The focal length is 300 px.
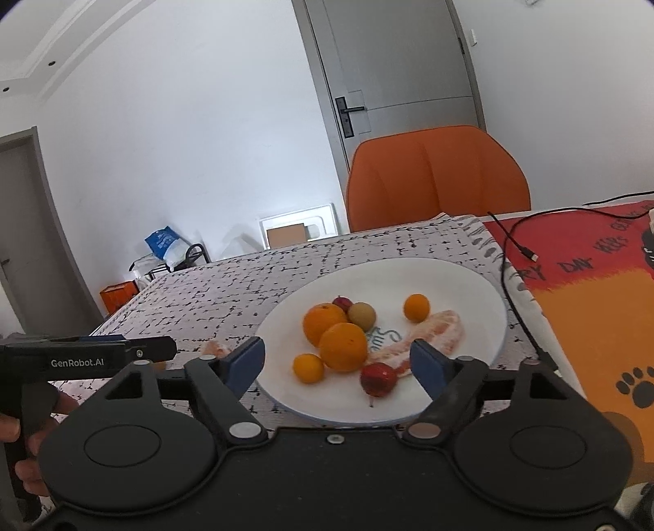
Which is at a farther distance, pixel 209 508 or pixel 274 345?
pixel 274 345

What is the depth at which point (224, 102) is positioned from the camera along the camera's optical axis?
1533mm

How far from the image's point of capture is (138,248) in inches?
80.21

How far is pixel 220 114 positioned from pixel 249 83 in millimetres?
255

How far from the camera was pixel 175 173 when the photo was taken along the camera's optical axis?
1758 mm

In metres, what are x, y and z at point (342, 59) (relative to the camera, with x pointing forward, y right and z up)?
(1.364, 0.033, 1.141)

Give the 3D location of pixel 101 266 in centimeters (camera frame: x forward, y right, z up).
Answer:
(215.4, -210.9, 3.1)

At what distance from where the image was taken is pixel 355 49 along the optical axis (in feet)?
4.36

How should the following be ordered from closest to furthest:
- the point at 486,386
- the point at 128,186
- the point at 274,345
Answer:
1. the point at 486,386
2. the point at 274,345
3. the point at 128,186

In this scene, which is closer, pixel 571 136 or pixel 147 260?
pixel 571 136

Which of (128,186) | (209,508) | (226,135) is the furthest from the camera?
(128,186)

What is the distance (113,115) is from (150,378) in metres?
2.48

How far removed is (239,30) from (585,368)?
203.1 cm

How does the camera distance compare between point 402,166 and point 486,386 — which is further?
point 402,166

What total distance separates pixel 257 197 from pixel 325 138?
545 millimetres

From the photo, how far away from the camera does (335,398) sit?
0.677ft

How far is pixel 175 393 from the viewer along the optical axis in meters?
0.08

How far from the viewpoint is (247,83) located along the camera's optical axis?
1.47 metres

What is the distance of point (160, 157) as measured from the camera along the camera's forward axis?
5.626ft

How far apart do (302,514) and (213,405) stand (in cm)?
3.8

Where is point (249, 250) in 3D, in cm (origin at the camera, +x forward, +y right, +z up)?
(178.2, -52.2, 11.6)

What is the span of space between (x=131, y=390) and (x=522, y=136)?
56.34 inches

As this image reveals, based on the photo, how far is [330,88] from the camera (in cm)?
144.8
